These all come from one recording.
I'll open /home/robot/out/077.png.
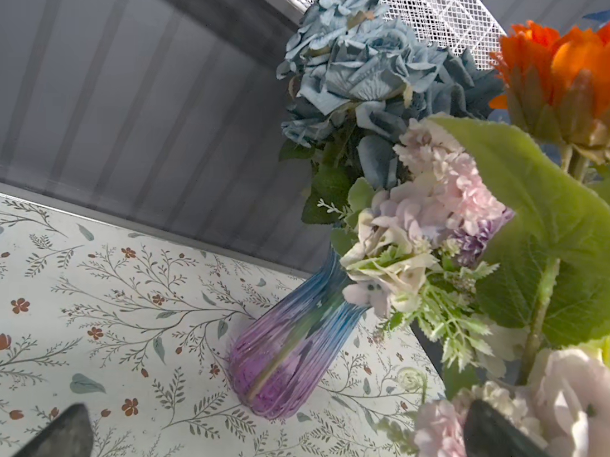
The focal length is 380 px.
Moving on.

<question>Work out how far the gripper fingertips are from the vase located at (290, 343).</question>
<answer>0.319 metres.</answer>
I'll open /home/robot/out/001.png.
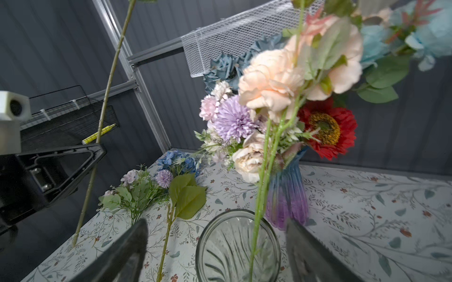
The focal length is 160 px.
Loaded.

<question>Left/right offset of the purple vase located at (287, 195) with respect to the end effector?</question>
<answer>0.154 metres to the right.</answer>
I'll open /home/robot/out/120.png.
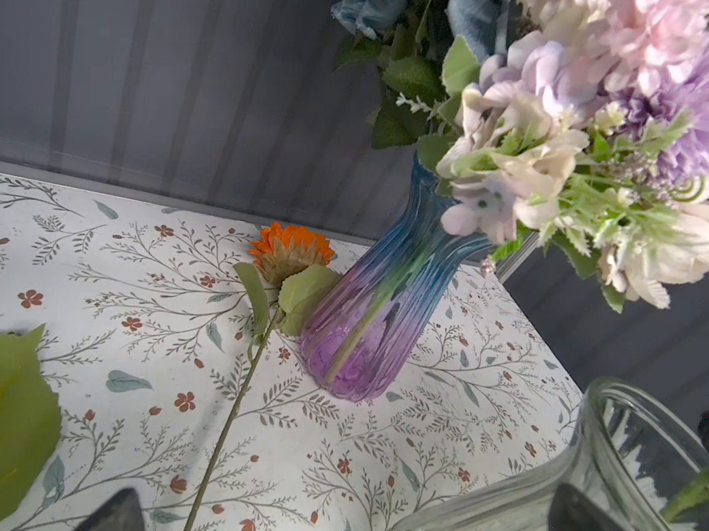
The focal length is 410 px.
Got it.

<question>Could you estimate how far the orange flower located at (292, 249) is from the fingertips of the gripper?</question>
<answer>0.346 metres.</answer>
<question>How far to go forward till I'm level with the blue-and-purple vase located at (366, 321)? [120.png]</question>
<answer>0.244 metres.</answer>
